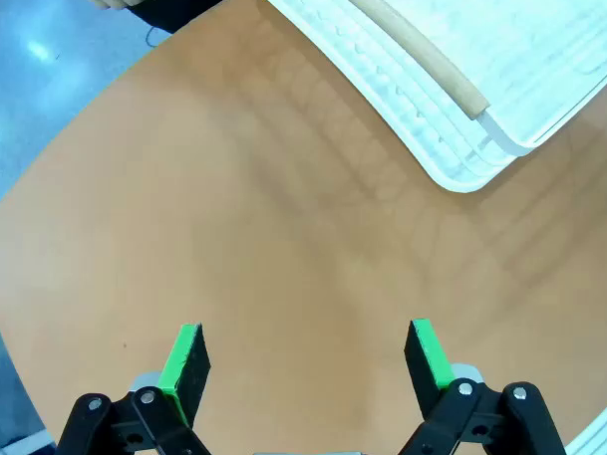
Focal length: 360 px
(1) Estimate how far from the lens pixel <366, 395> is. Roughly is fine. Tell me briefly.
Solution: 28 cm or so.
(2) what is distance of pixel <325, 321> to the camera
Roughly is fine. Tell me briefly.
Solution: Approximately 29 cm.
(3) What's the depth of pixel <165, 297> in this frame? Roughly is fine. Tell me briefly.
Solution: 31 cm from the camera.
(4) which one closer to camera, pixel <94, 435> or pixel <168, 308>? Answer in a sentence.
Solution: That's pixel <94, 435>.
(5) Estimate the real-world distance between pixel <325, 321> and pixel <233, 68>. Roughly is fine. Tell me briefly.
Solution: Close to 25 cm.
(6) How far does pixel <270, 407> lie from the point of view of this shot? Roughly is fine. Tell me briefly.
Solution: Maybe 28 cm.
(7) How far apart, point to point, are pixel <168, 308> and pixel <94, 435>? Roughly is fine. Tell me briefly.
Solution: 24 cm
